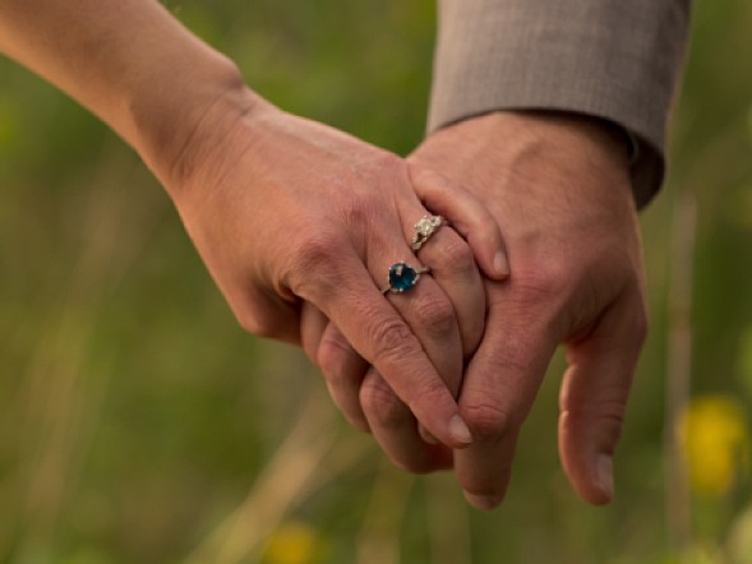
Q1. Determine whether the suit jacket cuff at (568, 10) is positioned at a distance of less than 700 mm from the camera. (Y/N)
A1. N

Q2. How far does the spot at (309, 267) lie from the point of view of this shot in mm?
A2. Approximately 990 mm.

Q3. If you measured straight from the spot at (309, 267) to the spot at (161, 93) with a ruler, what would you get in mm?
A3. Approximately 117 mm.

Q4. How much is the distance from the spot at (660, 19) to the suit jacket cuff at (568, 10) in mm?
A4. 47 mm

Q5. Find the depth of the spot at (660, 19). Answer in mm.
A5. Close to 1055 mm.

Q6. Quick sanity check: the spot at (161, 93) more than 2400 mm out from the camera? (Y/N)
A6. N

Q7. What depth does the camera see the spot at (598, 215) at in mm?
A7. Looks like 1013 mm.

